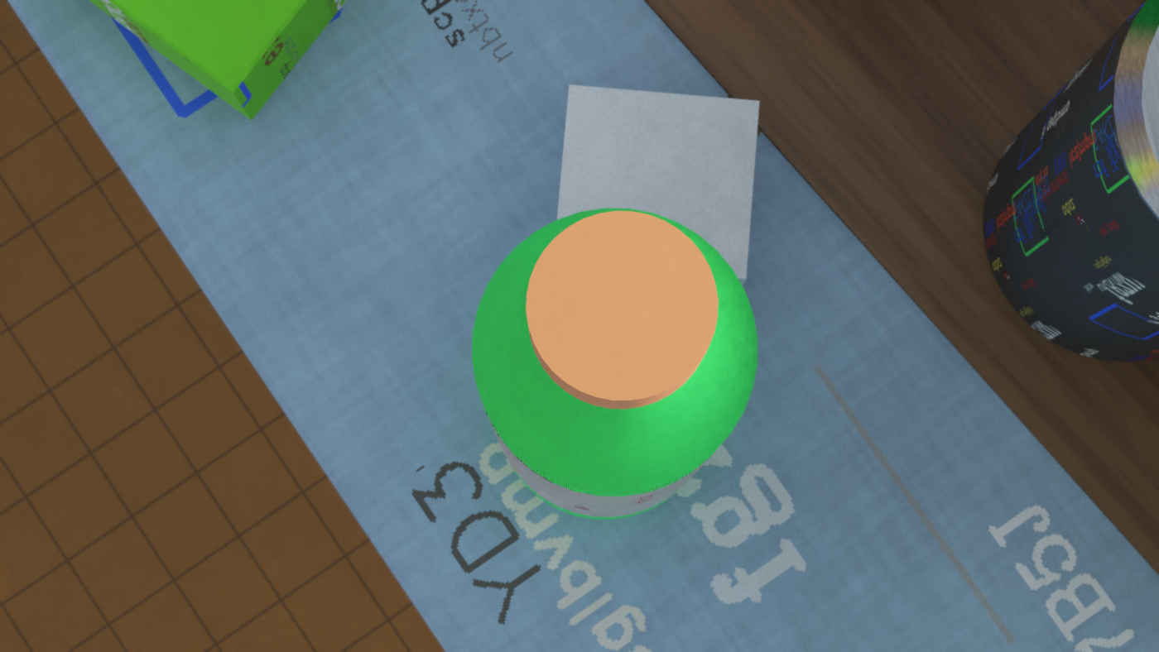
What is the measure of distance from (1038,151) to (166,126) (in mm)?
210

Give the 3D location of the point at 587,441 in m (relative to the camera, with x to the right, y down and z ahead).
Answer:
(0.001, 0.020, 0.331)

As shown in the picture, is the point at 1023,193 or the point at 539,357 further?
the point at 1023,193

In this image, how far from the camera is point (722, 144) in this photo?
0.451 metres

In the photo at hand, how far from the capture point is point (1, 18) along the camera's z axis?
4.285ft

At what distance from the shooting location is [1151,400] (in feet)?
1.525

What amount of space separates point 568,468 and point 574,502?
0.203 ft

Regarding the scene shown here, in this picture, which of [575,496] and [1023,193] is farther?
[1023,193]

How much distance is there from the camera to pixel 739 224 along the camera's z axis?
1.469 ft

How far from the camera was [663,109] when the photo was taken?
0.452 meters

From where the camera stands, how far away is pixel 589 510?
0.421 m

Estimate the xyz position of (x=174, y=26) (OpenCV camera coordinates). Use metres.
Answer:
(-0.095, -0.070, 0.451)

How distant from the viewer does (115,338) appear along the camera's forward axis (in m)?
1.275

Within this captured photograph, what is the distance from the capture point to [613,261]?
30.1cm

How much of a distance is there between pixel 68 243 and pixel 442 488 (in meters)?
0.882

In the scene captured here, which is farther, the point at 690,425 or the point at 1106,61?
the point at 1106,61

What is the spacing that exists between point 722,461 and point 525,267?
141 mm
